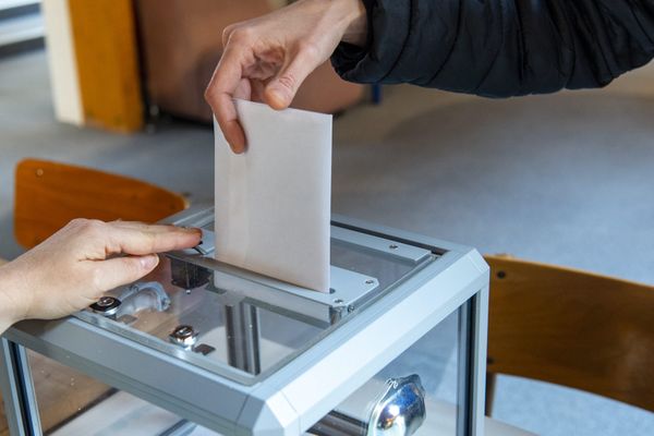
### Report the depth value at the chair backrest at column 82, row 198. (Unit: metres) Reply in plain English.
It's about 1.97 metres away.

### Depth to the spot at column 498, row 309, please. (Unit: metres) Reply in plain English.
Depth: 1.65 metres.

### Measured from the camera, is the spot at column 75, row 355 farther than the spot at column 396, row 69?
no

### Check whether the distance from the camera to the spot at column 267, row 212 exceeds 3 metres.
no

